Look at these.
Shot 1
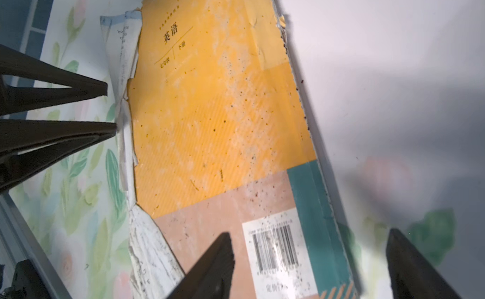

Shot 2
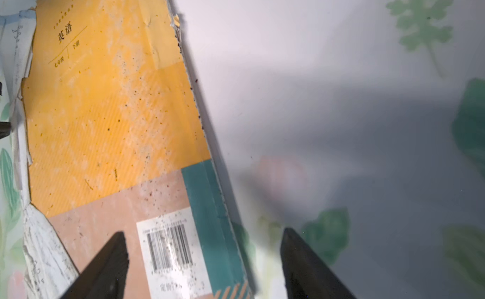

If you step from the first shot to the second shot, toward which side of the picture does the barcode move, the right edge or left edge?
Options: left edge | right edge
left edge
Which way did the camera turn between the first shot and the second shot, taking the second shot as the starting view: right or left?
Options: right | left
left
